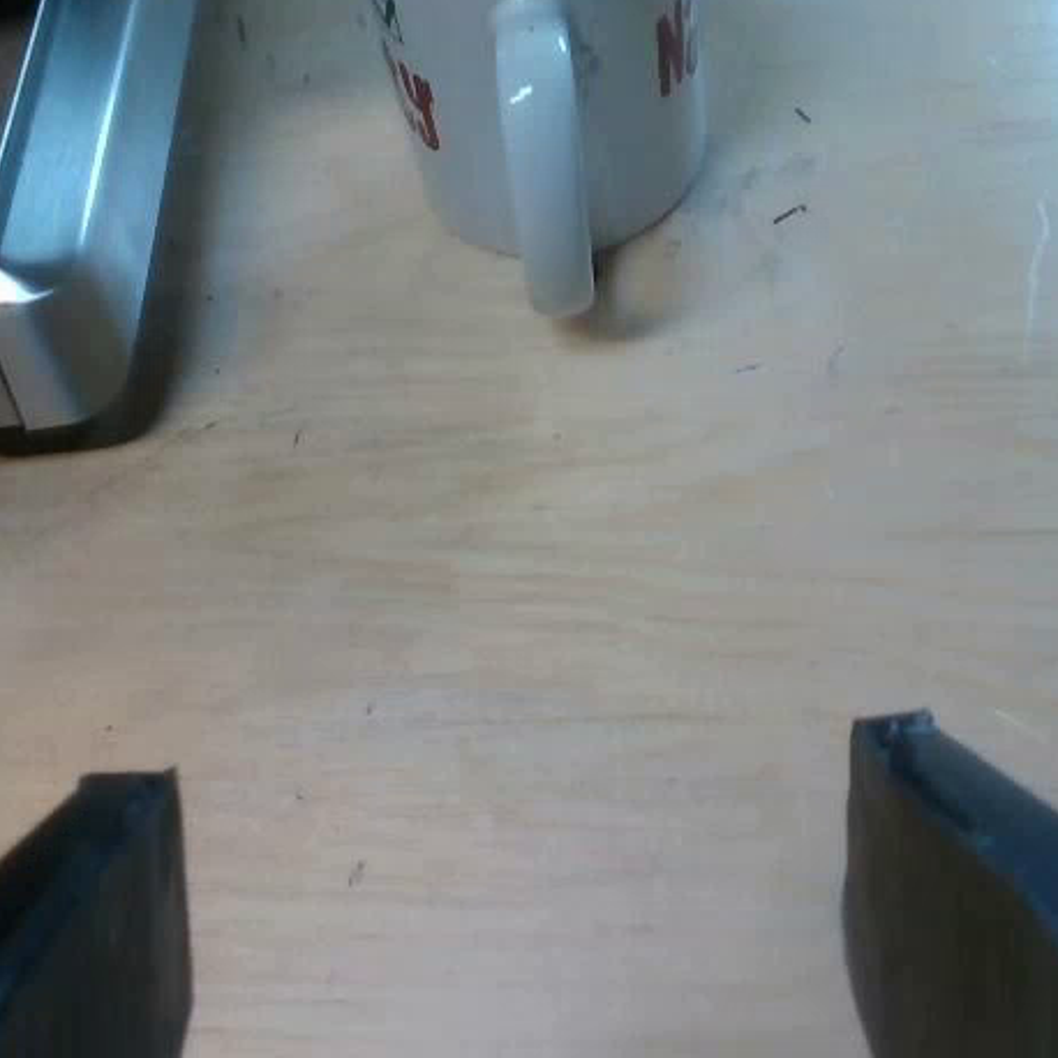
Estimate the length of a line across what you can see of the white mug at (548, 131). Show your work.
Physical size ≈ 7.8 cm
Edge pixels: (412, 131), (705, 131)
Size in the image = 705 - 412 = 293 px
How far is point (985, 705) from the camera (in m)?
0.292
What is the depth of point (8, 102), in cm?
36.3
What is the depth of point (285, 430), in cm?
36.4
